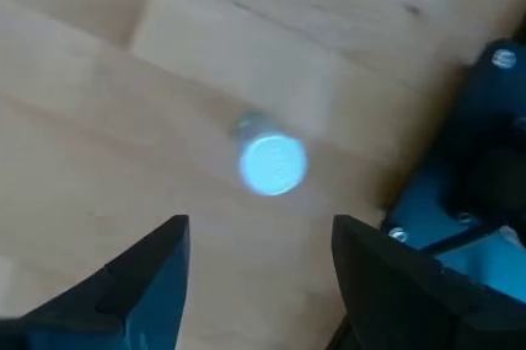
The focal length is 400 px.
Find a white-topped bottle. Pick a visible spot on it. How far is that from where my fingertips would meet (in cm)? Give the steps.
Where the fingertips would meet: pixel (268, 225), depth ≈ 10.9 cm
White-topped bottle: pixel (272, 165), depth ≈ 15.9 cm
Forward = object depth - fingertip depth = 15.9 - 10.9 = 5.0 cm
Right of the fingertips ≈ 0.6 cm
Down from the fingertips ≈ -1.6 cm
Distance = sqrt(forward^2 + right^2 + down^2) = sqrt(5.0^2 + 0.6^2 + (-1.6)^2) = 5.3 cm
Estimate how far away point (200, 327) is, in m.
0.259
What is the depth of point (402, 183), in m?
0.235
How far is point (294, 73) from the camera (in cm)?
21.3
